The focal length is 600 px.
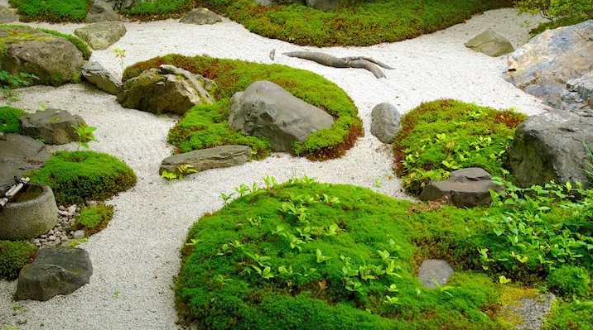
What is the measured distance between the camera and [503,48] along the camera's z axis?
378 inches

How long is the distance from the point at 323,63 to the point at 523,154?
404cm

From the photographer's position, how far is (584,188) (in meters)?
5.42

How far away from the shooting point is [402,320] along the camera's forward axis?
4161mm

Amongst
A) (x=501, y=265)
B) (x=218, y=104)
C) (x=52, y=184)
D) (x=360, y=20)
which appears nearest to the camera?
(x=501, y=265)

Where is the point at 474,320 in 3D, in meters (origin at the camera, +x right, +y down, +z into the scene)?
(1.23, 1.07, 4.15)

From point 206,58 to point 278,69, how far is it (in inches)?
48.8

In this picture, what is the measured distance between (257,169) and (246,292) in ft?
7.48

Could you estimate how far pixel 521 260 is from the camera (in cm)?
462

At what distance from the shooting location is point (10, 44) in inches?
334

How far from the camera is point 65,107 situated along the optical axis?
782 centimetres

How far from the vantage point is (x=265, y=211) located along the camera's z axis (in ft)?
17.1

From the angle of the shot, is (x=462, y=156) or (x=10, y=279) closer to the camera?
(x=10, y=279)

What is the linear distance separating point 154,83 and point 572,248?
17.2ft

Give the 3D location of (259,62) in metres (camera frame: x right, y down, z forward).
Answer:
(-0.56, -1.56, 9.07)

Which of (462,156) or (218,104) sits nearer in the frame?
(462,156)

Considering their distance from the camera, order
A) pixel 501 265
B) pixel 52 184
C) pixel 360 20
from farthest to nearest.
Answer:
1. pixel 360 20
2. pixel 52 184
3. pixel 501 265

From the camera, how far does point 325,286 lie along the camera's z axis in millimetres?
4424

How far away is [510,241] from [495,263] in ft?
0.74

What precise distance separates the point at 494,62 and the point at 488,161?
3719 millimetres

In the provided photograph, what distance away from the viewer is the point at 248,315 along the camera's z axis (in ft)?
13.8

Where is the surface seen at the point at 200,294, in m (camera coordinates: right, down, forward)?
(-0.69, 0.94, 4.42)

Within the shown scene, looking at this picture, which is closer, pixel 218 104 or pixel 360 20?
pixel 218 104
